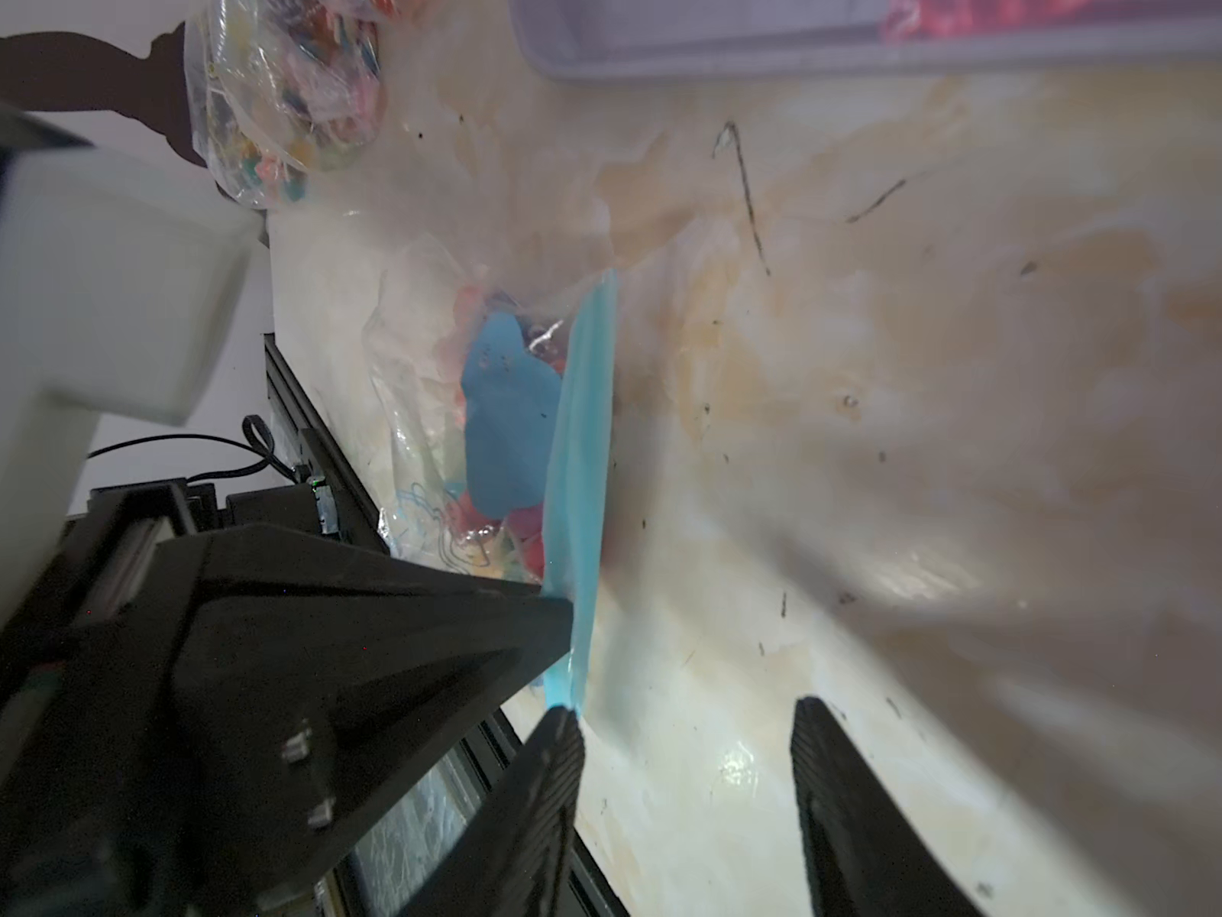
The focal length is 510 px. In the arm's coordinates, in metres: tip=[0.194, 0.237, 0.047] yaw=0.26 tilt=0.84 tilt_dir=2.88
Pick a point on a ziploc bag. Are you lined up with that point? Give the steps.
Ziploc bag: pixel (486, 364)
Going straight down, the gripper lands at: (805, 659)
Gap right in the image ≈ -0.086 m
Gap up in the image ≈ 0.067 m
Image right, in the arm's axes = (cos(yaw), sin(yaw)) = (cos(0.26), sin(0.26)) = (0.966, 0.257)
Image up, in the arm's axes = (-sin(yaw), cos(yaw)) = (-0.257, 0.966)
Move = gap right × image right + gap up × image up = -0.086 × (0.966, 0.257) + 0.067 × (-0.257, 0.966) = (-0.100, 0.043) m
Target = tip + move = (0.194, 0.237) + (-0.100, 0.043) = (0.094, 0.280) m
Distance to move = √((-0.100)² + 0.043²) = 0.109 m
Lined up (within 0.02 m)? 0.109 ≥ 0.02, so no
